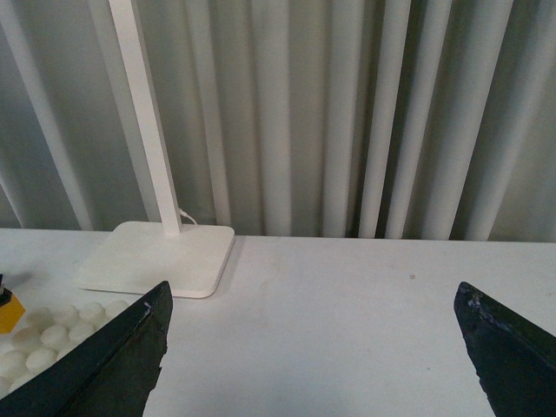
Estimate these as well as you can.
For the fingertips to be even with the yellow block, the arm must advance 8.1 inches.
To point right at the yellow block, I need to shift 12.2 inches left and 8.7 inches down.
